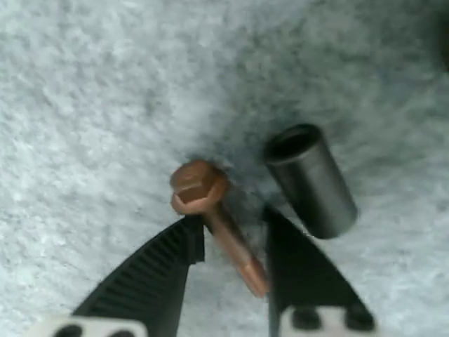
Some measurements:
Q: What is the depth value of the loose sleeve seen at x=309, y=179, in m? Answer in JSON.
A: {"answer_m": 0.090}
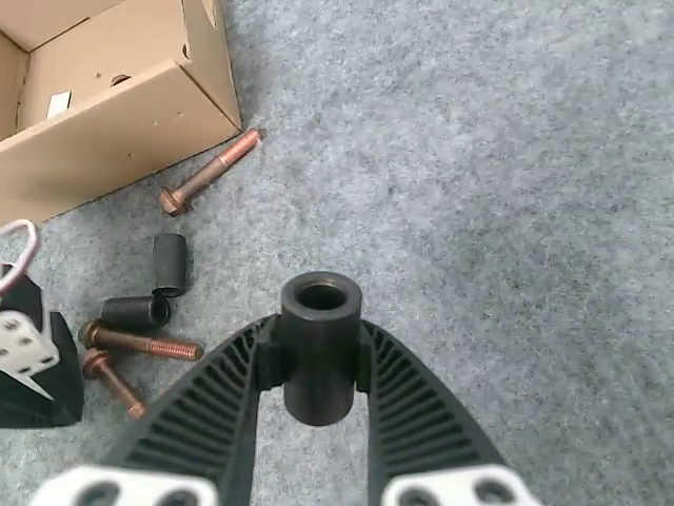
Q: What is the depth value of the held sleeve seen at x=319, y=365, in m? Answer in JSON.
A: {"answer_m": 0.115}
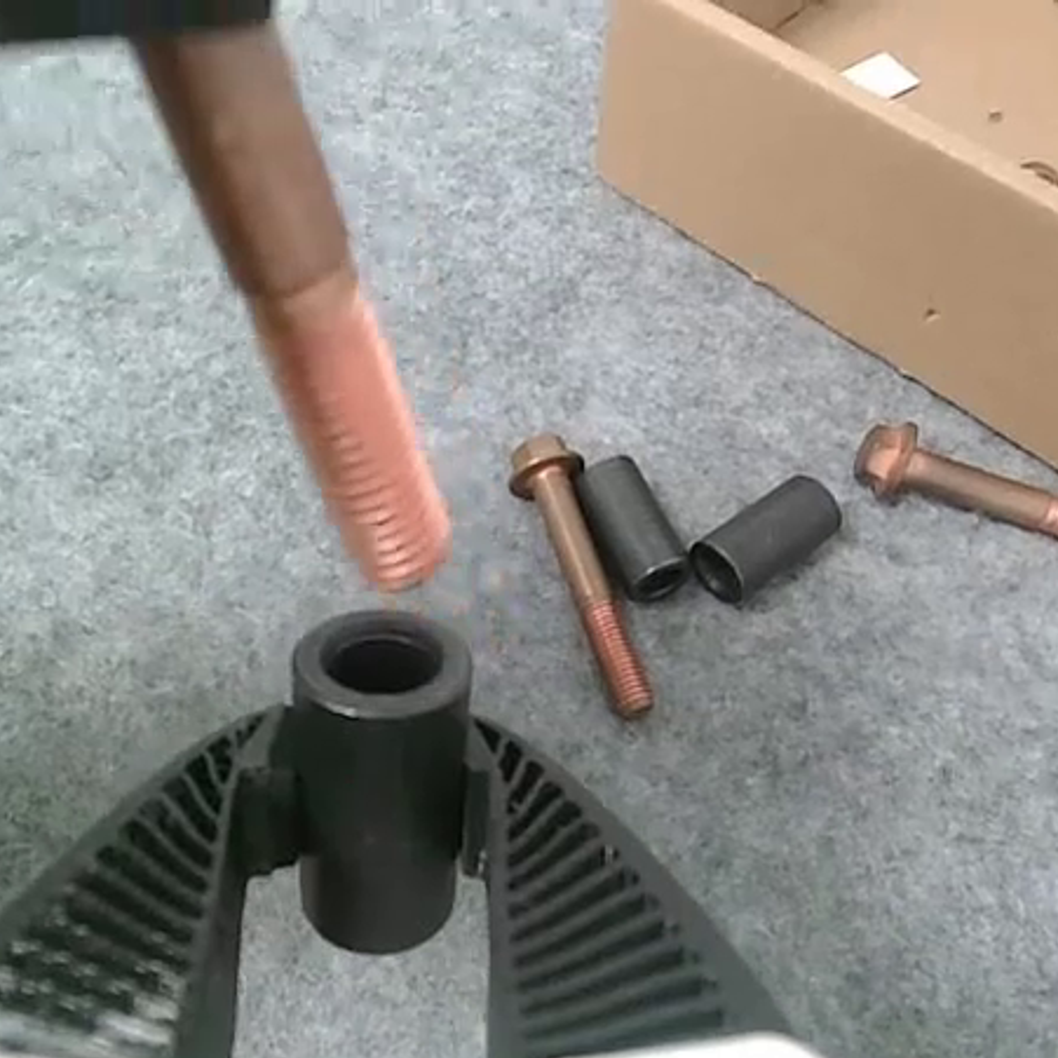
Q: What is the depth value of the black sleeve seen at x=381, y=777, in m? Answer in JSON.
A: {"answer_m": 0.113}
